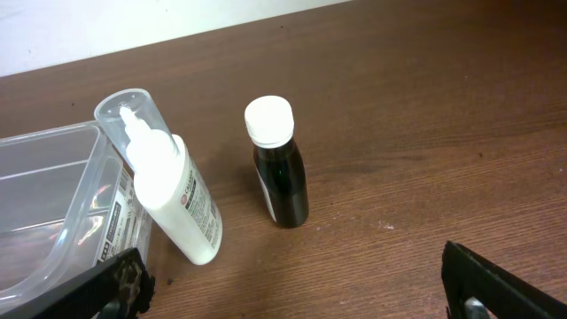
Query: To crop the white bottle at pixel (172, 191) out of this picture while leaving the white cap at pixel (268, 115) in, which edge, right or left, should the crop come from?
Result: Left
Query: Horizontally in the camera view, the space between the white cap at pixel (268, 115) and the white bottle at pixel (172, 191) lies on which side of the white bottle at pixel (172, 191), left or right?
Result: Right
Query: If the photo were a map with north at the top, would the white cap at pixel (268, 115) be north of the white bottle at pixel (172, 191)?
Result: Yes
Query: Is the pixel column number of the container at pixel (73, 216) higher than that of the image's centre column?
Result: No
